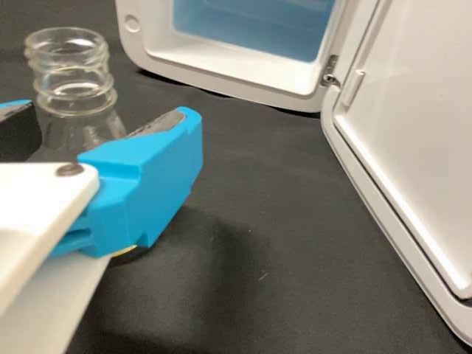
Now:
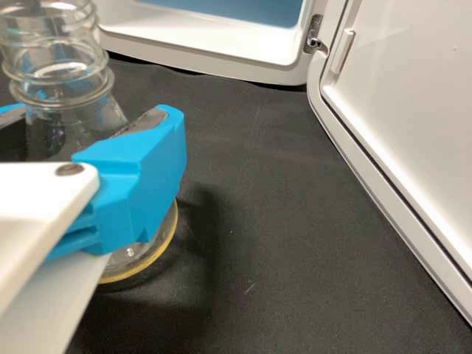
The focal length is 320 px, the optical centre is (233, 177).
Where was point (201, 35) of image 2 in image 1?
[232, 63]
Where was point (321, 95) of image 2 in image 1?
[333, 123]
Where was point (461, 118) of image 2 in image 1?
[445, 150]
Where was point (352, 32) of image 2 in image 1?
[363, 73]
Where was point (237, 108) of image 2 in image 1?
[259, 128]
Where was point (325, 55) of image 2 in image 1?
[338, 89]
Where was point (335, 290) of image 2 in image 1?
[335, 285]
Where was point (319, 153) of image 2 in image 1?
[328, 172]
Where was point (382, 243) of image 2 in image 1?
[377, 251]
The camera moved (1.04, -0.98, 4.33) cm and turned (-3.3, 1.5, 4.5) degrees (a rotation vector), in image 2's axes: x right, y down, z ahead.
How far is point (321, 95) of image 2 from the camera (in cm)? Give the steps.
Same point in image 1: (333, 123)
Lens distortion: small
Corrected for the turn = (333, 123) rotated by (3.3, -1.5, -4.5) degrees = (320, 97)
Parallax in y = 97 - 95 = 2 px, too small to triangulate
Depth ≈ 29.4 cm
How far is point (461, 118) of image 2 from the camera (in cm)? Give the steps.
Same point in image 1: (445, 150)
Lens distortion: small
Corrected for the turn = (445, 150) rotated by (3.3, -1.5, -4.5) degrees = (431, 116)
Parallax in x = 431 - 461 = -30 px
Pixels from centre = 431 - 233 = 198 px
Depth = (focal length × move right - pixels from centre × move ahead) / parallax = (320 × 1.04 - 198 × 4.33) / (-30) = (332.8 - 857.34) / (-30) = -524.54 / (-30) = 17.5 cm
